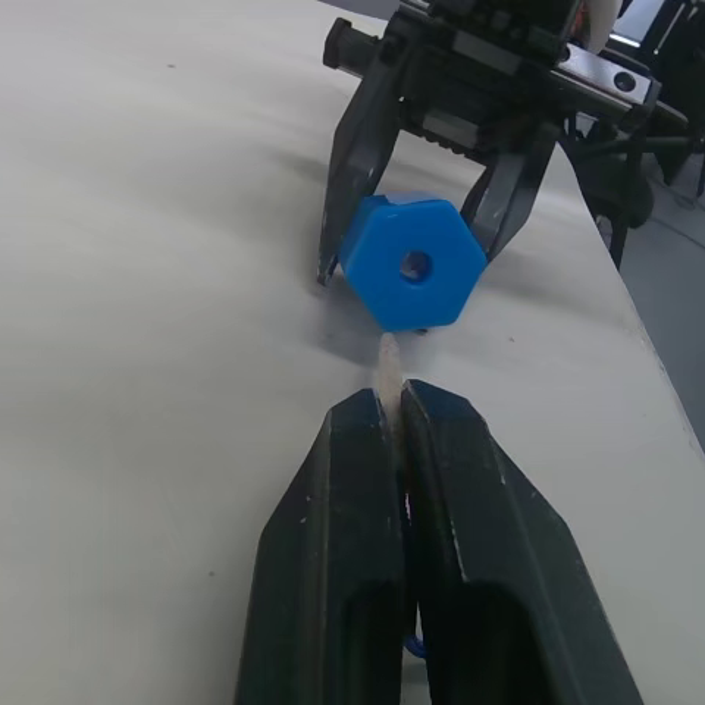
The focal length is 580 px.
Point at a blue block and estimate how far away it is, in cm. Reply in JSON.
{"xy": [410, 257], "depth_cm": 14.0}
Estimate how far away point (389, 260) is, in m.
0.138
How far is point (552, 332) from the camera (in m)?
0.179
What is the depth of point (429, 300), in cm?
14.1
